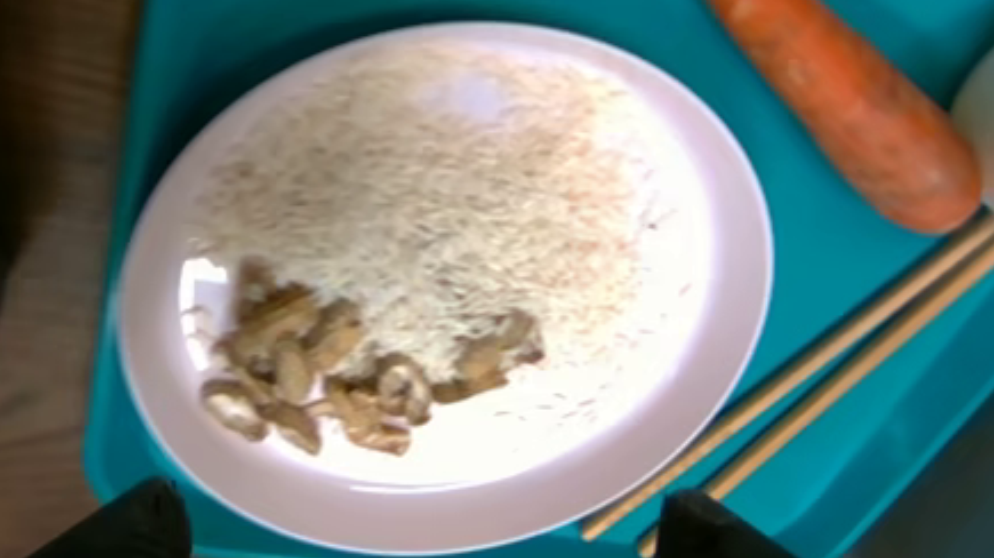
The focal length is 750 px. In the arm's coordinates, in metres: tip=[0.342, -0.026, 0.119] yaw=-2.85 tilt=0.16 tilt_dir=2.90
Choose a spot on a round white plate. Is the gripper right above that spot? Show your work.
Round white plate: pixel (446, 275)
Spot straight below the gripper: (363, 160)
Gap right in the picture ~ 0.021 m
Gap up in the picture ~ -0.034 m
Picture right, in the arm's axes = (cos(yaw), sin(yaw)) = (cos(-2.85), sin(-2.85)) = (-0.958, -0.287)
Picture up, in the arm's axes = (-sin(yaw), cos(yaw)) = (0.287, -0.958)
Move = gap right * picture right + gap up * picture up = 0.021 * (-0.958, -0.287) + (-0.034) * (0.287, -0.958) = (-0.030, 0.027) m
Target = tip + move = (0.342, -0.026) + (-0.030, 0.027) = (0.312, 0.001) m
Length of the move = sqrt((-0.030)**2 + 0.027**2) = 0.040 m
Lined up (within 0.02 m)? 0.040 >= 0.02, so no
